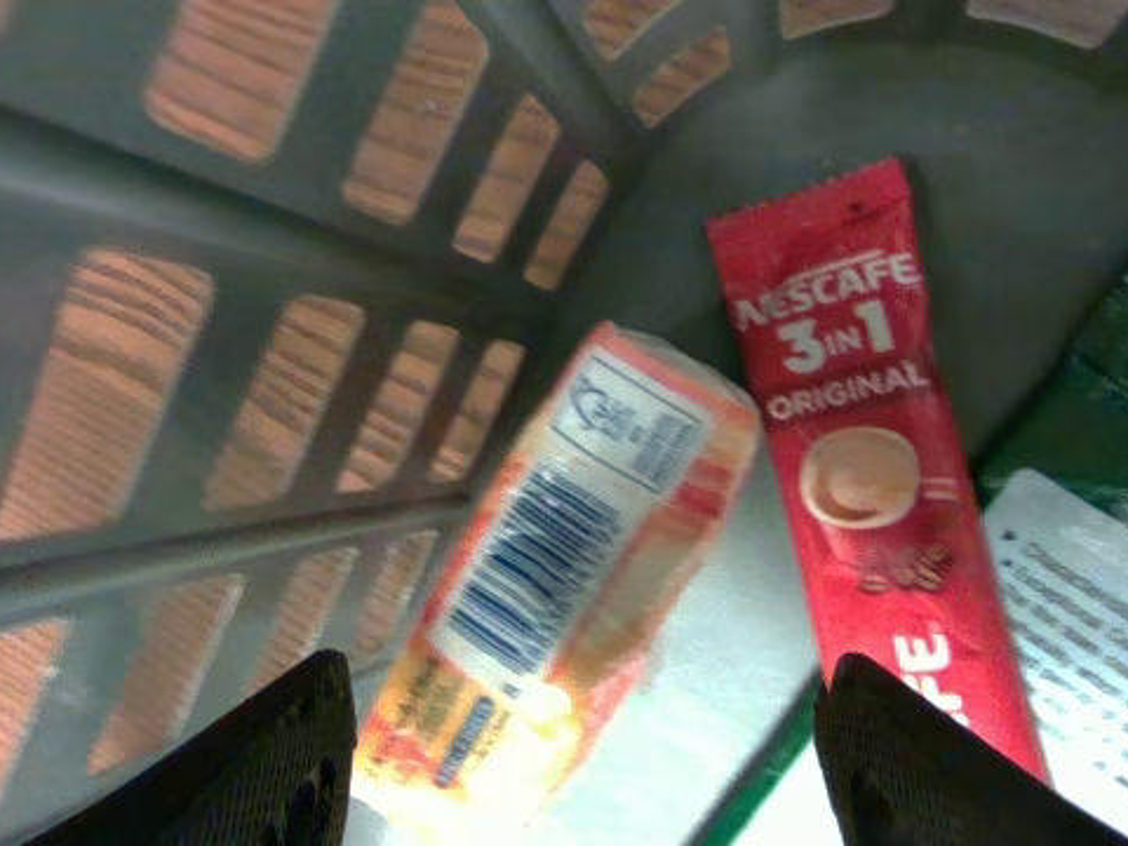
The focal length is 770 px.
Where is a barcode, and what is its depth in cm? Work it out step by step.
Position in the image: (541, 562)
Edge pixels: (483, 652), (586, 489)
Apparent size = sqrt((586 - 483)^2 + (652 - 489)^2) = 193 px
Real size: about 2.6 cm
Distance = focal length * real size / apparent size = 770 * 2.6 / 193 = 10.4 cm
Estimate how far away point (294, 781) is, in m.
0.081
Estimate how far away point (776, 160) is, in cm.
13.3
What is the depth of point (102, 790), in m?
0.089
